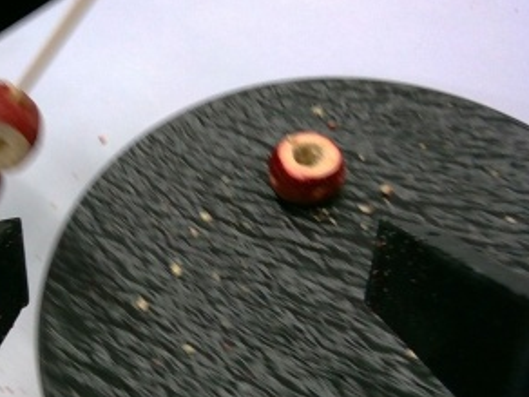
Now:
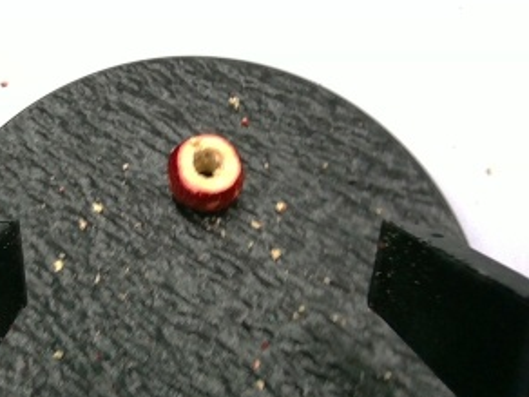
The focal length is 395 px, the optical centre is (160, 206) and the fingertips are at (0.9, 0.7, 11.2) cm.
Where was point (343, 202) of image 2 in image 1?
[450, 180]
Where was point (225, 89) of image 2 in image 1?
[312, 102]
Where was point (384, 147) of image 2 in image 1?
[487, 123]
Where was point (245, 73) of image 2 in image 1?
[329, 86]
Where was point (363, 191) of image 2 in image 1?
[470, 167]
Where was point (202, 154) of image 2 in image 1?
[299, 151]
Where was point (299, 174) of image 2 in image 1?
[400, 160]
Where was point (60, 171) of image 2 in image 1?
[169, 188]
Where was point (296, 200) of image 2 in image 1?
[401, 182]
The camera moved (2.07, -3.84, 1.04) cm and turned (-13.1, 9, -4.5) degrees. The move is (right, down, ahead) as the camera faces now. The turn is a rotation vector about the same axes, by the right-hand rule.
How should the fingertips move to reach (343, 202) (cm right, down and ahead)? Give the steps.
In image 1: (450, 180)
Lens distortion: small
With the camera's turn undone = (450, 180) rotated by (13.1, -9, 4.5) degrees = (376, 113)
Shift in y = 113 - 202 = -89 px
Pixels from centre = 113 - 206 = -93 px
Depth = (focal length * move down - pixels from centre * move ahead) / shift = (395 * (-3.84) - (-93) * 1.04) / (-89) = (-1516.8 - (-96.72)) / (-89) = -1420.08 / (-89) = 16.0 cm
Right of the camera = (x - centre x) * depth / focal length = (343 - 160) * 16.0 / 395 = 7.4 cm
Down from the camera = (y - centre y) * depth / focal length = (202 - 206) * 16.0 / 395 = -0.2 cm
Offset = (right, down, depth) - fingertips = (7.4, -0.2, 16.0) - (0.9, 0.7, 11.2) = (6.5, -0.9, 4.8) cm
Between the fingers? no
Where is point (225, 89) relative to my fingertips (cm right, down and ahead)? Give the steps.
In image 1: (312, 102)
Lens distortion: small
With the camera's turn undone = (312, 102) rotated by (13.1, -9, 4.5) degrees = (265, 16)
Shift in y = 16 - 89 = -73 px
Pixels from centre = 16 - 206 = -190 px
Depth = (focal length * move down - pixels from centre * move ahead) / shift = (395 * (-3.84) - (-190) * 1.04) / (-73) = (-1516.8 - (-197.6)) / (-73) = -1319.2 / (-73) = 18.1 cm
Right of the camera = (x - centre x) * depth / focal length = (225 - 160) * 18.1 / 395 = 3.0 cm
Down from the camera = (y - centre y) * depth / focal length = (89 - 206) * 18.1 / 395 = -5.4 cm
Offset = (right, down, depth) - fingertips = (3.0, -5.4, 18.1) - (0.9, 0.7, 11.2) = (2.1, -6.1, 6.9) cm
Between the fingers? no
